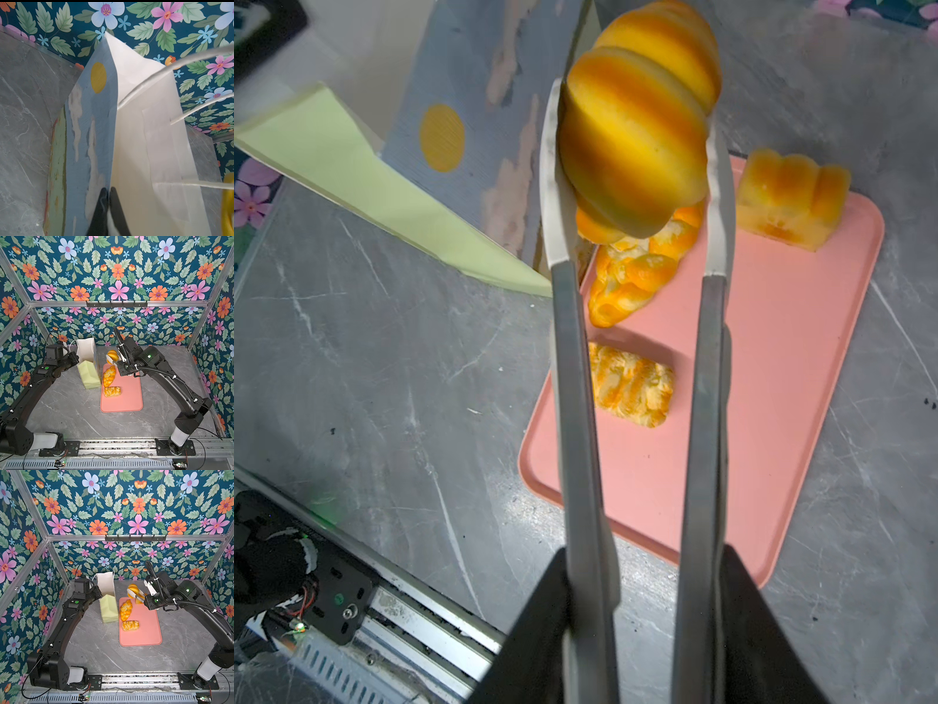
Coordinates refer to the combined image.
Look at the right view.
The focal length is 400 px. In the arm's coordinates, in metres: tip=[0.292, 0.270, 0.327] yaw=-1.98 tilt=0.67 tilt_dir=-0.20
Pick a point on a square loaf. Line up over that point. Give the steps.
Square loaf: pixel (791, 198)
Going straight down, the gripper lands at: (638, 566)
Error right in the image: about 0.095 m
Error up in the image: about 0.206 m
Image right, in the arm's axes = (cos(yaw), sin(yaw)) = (cos(-1.98), sin(-1.98)) = (-0.398, -0.917)
Image up, in the arm's axes = (-sin(yaw), cos(yaw)) = (0.917, -0.398)
Move = error right * image right + error up * image up = 0.095 * (-0.398, -0.917) + 0.206 * (0.917, -0.398) = (0.151, -0.169) m
Target = tip + move = (0.292, 0.270) + (0.151, -0.169) = (0.443, 0.101) m
Distance to move = sqrt(0.151^2 + (-0.169)^2) = 0.227 m
Lined up before the move (within 0.02 m)? 0.227 >= 0.02, so no
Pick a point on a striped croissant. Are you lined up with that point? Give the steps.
Striped croissant: pixel (638, 121)
Going straight down, the gripper lands at: (638, 566)
Error right in the image: about 0.000 m
Error up in the image: about 0.111 m
Image right, in the arm's axes = (cos(yaw), sin(yaw)) = (cos(-1.98), sin(-1.98)) = (-0.398, -0.917)
Image up, in the arm's axes = (-sin(yaw), cos(yaw)) = (0.917, -0.398)
Move = error right * image right + error up * image up = 0.000 * (-0.398, -0.917) + 0.111 * (0.917, -0.398) = (0.102, -0.044) m
Target = tip + move = (0.292, 0.270) + (0.102, -0.044) = (0.394, 0.226) m
Distance to move = sqrt(0.102^2 + (-0.044)^2) = 0.111 m
Lined up (within 0.02 m)? 0.111 >= 0.02, so no
